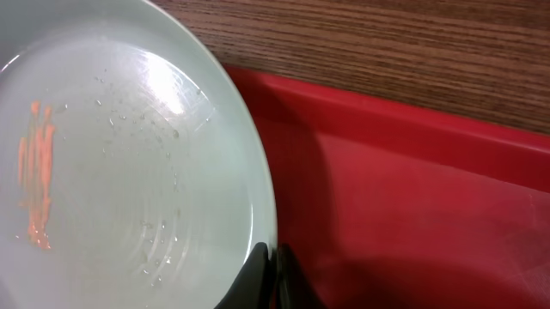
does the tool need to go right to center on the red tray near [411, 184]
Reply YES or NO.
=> YES
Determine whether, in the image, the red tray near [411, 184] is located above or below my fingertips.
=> above
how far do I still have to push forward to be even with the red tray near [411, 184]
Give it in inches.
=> 0.8
